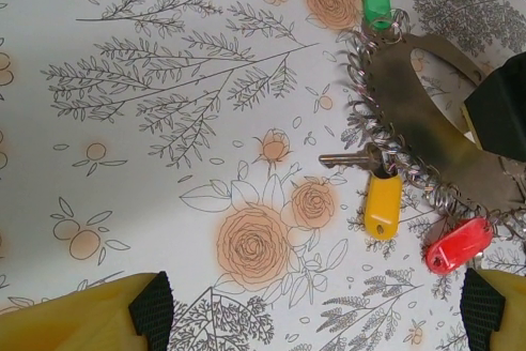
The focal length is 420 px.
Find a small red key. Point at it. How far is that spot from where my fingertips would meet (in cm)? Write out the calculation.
Where the fingertips would meet: at (317, 290), depth ≈ 9.4 cm
Small red key: at (473, 235), depth ≈ 26.4 cm
Forward = object depth − fingertip depth = 26.4 − 9.4 = 17.0 cm
Right of the fingertips ≈ 10.2 cm
Down from the fingertips ≈ 2.8 cm
Distance = √(forward² + right² + down²) = √(17.0² + 10.2² + 2.8²) = 20.0 cm
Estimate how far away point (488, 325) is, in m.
0.082
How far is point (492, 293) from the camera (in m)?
0.080
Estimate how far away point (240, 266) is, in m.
0.208
